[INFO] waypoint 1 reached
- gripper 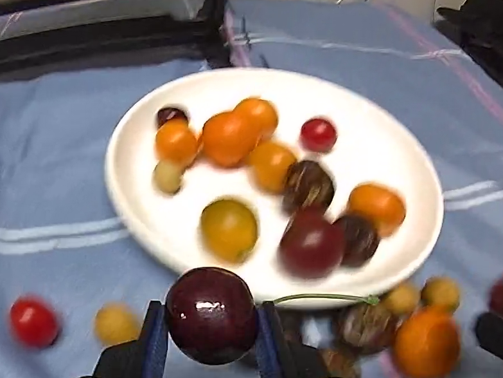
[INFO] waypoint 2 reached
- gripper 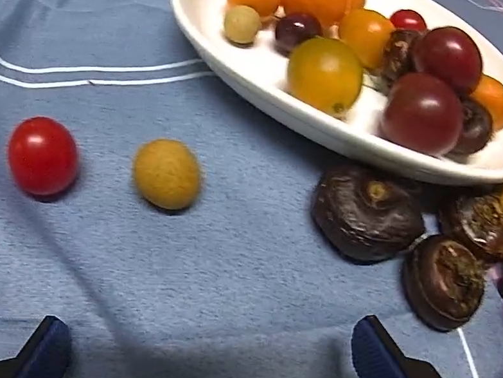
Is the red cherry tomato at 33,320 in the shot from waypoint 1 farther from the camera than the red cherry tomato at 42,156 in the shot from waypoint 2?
yes
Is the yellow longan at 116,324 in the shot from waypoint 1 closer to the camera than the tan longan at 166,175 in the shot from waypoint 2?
no
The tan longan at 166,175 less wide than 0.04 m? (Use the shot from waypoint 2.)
yes
